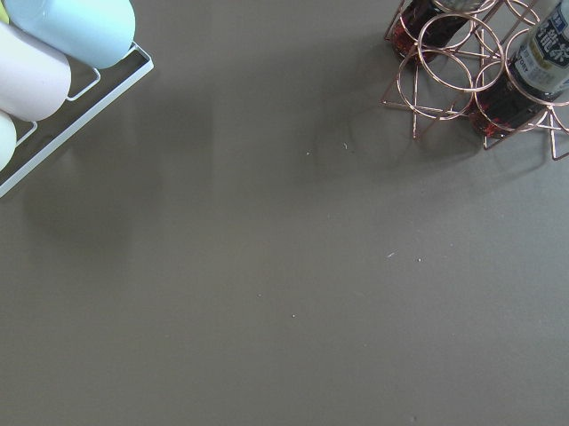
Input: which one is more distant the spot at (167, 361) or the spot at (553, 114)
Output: The spot at (553, 114).
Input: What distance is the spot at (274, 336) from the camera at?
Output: Roughly 0.431 m.
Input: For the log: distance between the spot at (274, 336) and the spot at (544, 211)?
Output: Roughly 0.351 m.
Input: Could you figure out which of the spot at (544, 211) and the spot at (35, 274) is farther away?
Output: The spot at (544, 211).
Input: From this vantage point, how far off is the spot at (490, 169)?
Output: Roughly 0.497 m.
